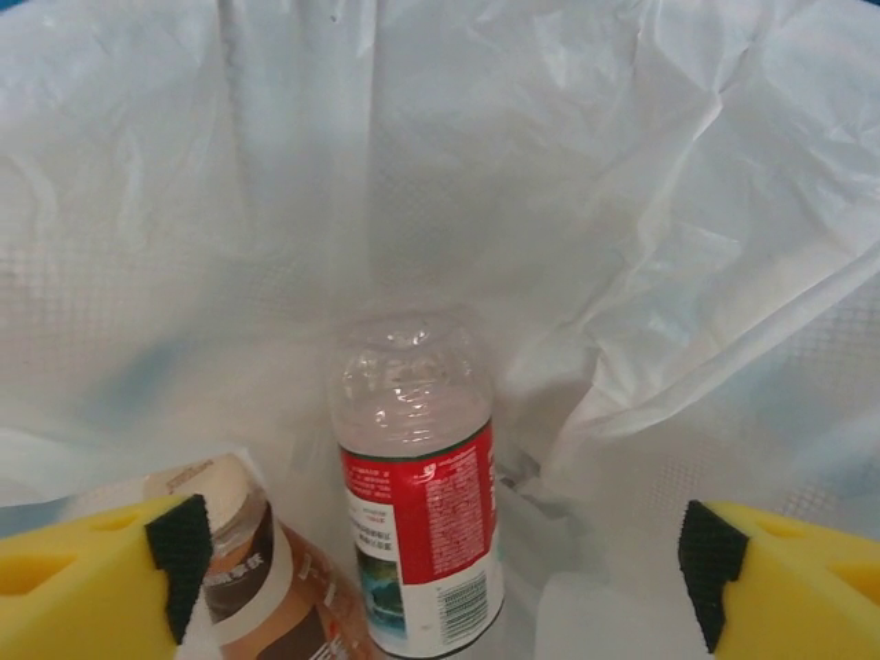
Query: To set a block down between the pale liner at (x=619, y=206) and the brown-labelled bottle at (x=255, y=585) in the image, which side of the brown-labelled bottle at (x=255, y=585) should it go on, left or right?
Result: right
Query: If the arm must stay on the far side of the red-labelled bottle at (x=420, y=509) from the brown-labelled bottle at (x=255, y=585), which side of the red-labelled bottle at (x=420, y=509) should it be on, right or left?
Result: right
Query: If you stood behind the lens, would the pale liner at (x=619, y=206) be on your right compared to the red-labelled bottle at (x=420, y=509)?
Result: yes
